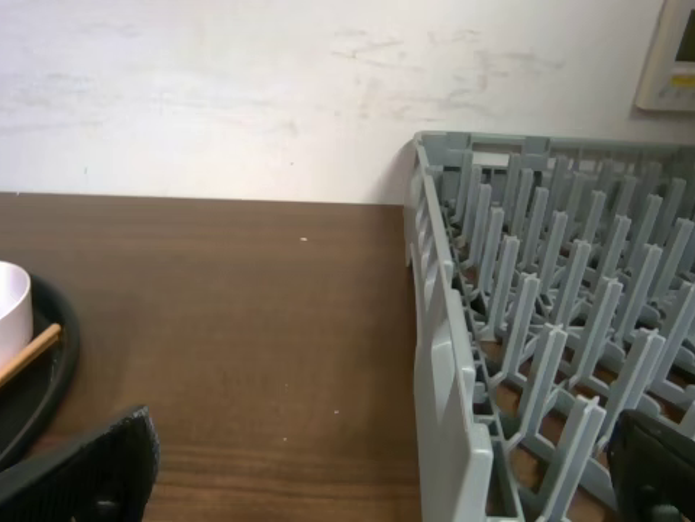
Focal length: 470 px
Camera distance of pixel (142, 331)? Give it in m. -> 0.392
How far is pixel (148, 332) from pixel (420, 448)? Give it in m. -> 0.240
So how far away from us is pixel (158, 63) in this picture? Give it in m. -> 0.549
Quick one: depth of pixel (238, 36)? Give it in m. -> 0.530
